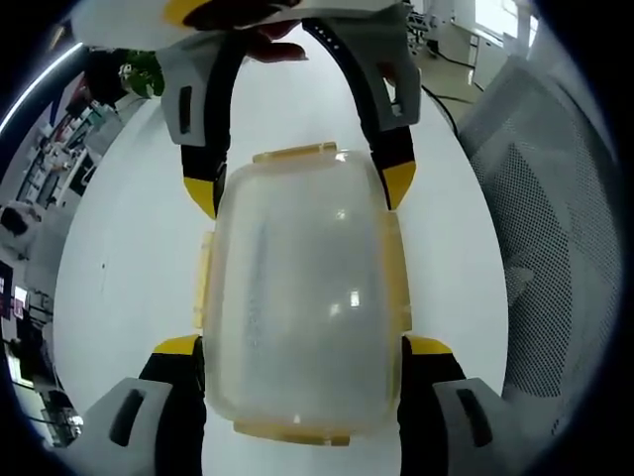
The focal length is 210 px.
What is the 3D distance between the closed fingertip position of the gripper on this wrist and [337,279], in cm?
3.3

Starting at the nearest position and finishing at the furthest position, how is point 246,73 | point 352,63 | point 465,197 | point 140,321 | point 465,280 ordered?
point 352,63 → point 465,280 → point 465,197 → point 140,321 → point 246,73

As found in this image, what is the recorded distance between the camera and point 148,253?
235 mm

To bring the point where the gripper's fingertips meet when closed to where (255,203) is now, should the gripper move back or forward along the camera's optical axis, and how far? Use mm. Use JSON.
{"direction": "forward", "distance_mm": 33}

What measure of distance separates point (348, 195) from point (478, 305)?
0.495 ft

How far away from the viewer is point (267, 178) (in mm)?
163

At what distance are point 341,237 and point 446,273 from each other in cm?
10.2

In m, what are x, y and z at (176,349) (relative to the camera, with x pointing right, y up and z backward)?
(-0.066, -0.053, -0.076)

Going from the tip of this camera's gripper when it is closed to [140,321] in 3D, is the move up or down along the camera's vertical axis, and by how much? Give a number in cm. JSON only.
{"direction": "down", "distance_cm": 5.9}

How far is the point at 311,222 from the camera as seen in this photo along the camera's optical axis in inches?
5.79

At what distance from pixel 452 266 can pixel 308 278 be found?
0.127 m

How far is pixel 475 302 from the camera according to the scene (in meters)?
0.137

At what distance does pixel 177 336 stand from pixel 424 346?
23.1cm

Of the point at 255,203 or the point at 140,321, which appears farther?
the point at 140,321

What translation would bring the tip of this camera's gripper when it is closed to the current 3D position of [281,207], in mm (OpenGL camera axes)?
(-20, 75, -30)

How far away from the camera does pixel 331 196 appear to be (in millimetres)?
152

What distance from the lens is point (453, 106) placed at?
1429mm

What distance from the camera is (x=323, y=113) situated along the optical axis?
26.5 centimetres

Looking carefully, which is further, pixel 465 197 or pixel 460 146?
pixel 460 146

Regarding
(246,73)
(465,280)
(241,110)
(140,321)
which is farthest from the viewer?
(246,73)

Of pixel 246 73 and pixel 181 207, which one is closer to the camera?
pixel 181 207

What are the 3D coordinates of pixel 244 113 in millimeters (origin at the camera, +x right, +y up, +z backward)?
(-122, 227, -313)

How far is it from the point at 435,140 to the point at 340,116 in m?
0.133

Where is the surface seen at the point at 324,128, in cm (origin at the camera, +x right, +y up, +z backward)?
(1.6, 14.8, -25.0)

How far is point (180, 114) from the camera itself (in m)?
0.072

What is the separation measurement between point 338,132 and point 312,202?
145mm

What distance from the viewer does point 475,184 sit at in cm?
17.7
